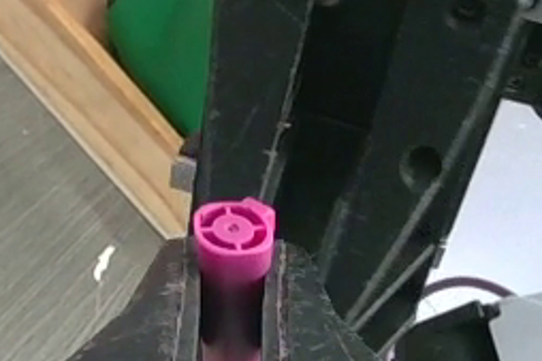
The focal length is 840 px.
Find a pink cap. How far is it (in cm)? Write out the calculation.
Position in the image: (233, 231)
Opposite edges: (195, 242), (274, 242)
Span in pixels = 274 - 195 = 79 px
Actual span ~ 1.2 cm
Distance from the camera = focal length * actual span / span in pixels = 840 * 1.2 / 79 = 12.8 cm
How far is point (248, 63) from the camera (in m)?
0.178
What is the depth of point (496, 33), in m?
0.165
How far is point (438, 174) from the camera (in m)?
0.174
